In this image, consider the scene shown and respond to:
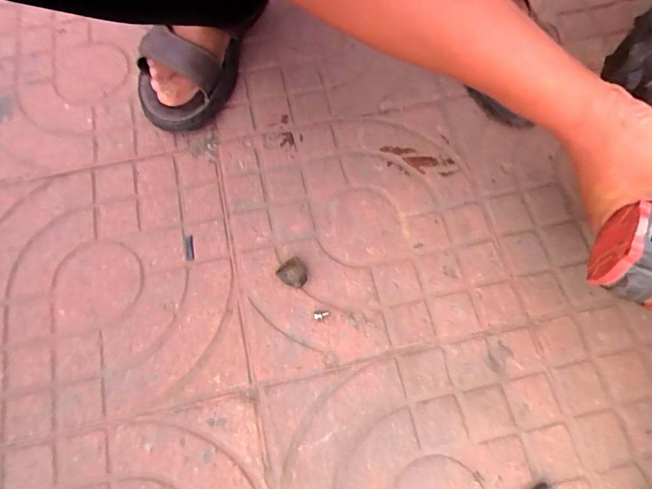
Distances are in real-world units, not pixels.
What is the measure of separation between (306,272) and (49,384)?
290 mm

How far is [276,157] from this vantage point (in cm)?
55.1

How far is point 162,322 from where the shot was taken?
0.477 metres

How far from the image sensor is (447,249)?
500 mm

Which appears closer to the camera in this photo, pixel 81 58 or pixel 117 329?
pixel 117 329

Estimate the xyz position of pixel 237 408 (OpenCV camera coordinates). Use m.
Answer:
(-0.088, 0.163, 0.439)

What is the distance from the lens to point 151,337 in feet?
1.548

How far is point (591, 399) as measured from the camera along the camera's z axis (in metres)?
0.443

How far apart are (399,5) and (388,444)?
1.240ft

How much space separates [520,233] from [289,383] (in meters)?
0.309

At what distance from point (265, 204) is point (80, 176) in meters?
0.237

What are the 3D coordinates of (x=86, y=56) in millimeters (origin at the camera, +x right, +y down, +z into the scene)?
(-341, -267, 627)

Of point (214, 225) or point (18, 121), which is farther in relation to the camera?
point (18, 121)

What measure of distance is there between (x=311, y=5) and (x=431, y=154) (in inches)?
11.41

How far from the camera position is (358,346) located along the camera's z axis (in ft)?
1.521

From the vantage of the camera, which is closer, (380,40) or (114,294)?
(380,40)

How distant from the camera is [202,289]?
48.6 cm

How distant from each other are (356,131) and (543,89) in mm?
287

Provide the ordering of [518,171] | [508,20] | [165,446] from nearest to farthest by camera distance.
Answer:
[508,20], [165,446], [518,171]

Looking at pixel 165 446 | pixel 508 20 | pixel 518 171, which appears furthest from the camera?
pixel 518 171

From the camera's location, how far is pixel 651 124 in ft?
0.957

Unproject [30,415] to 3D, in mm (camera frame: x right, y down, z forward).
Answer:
(-299, 173, 445)

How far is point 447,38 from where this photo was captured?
29.5cm
